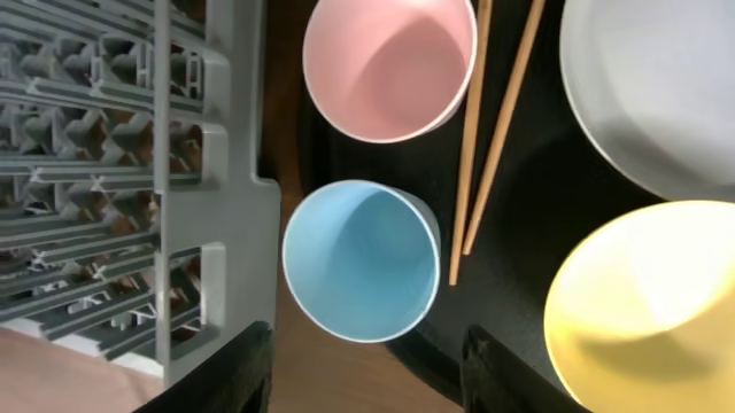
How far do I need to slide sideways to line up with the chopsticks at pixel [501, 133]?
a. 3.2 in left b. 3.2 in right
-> b
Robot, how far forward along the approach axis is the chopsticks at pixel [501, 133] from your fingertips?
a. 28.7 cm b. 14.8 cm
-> b
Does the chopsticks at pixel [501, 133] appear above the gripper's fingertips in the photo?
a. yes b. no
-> a
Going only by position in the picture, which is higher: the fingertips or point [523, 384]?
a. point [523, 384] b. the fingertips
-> b
